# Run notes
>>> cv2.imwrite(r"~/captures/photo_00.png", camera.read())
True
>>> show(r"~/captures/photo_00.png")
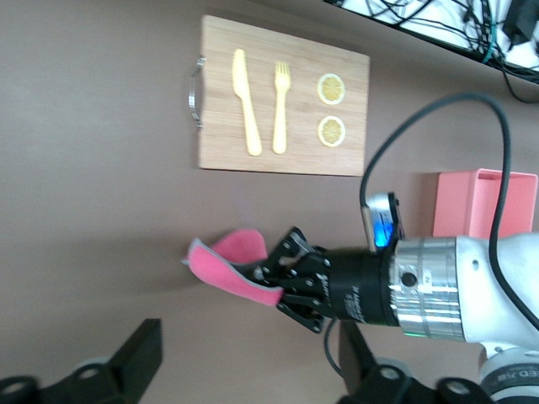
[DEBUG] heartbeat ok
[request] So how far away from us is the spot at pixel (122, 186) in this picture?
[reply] 502 mm.
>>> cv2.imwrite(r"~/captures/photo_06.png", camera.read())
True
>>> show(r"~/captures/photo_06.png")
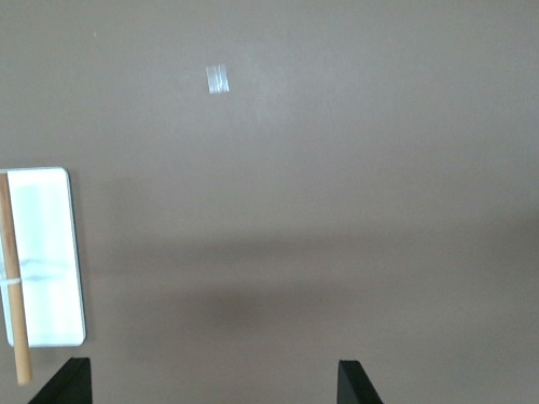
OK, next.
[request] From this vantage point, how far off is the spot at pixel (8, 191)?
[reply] 429 mm.
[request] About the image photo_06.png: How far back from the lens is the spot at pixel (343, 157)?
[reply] 539 mm.
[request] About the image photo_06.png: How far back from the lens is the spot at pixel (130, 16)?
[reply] 509 mm.
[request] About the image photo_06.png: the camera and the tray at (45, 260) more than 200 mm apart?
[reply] Yes.
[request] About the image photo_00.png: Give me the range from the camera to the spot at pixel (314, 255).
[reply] 359 mm.
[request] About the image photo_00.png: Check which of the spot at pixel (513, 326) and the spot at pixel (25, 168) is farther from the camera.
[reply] The spot at pixel (25, 168).
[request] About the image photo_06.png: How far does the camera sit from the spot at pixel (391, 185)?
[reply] 545 mm.
